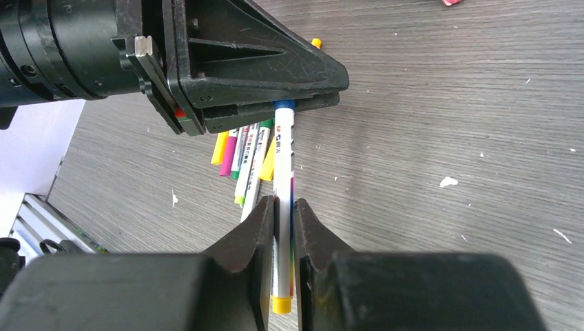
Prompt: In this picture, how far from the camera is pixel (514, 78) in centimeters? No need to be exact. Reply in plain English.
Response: Its depth is about 20 cm.

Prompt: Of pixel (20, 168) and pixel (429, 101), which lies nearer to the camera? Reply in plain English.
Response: Pixel (429, 101) is closer to the camera.

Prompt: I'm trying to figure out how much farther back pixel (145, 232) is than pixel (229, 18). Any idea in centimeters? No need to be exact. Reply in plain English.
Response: 20 cm more distance.

